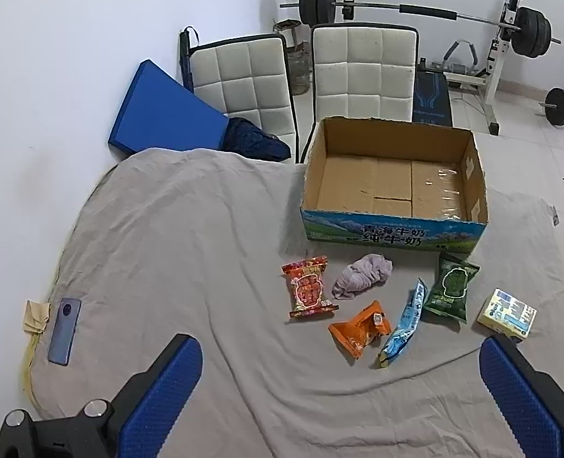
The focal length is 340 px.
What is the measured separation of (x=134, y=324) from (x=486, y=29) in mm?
2513

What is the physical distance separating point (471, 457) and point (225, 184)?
699mm

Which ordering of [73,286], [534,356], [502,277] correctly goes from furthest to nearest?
[73,286] → [502,277] → [534,356]

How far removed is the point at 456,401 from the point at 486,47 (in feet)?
7.79

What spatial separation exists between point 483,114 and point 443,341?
205.1 cm

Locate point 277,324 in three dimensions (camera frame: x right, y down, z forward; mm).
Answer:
(-10, 153, 527)

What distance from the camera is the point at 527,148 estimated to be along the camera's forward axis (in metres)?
1.65

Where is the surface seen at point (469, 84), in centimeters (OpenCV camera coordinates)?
(130.3, -107.7, 197.4)

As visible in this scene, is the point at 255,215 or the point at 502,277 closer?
the point at 502,277

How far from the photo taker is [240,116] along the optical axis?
1.32 meters

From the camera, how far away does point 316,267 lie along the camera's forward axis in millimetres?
566

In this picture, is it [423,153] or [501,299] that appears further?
[423,153]

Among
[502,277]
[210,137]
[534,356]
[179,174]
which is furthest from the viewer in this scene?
[210,137]

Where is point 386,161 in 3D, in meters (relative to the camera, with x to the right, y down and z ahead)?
(0.225, -0.149, 0.695)

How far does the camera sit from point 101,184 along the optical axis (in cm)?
82.2

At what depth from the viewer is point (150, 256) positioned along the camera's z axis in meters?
0.65

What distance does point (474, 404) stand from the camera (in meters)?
0.39

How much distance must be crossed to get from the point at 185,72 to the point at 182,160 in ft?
1.98

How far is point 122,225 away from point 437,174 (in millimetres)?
711

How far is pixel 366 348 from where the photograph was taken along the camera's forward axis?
0.48 meters

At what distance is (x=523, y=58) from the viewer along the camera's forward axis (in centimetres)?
176.0

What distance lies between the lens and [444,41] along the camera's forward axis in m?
1.89

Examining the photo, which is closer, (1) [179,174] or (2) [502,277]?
(2) [502,277]
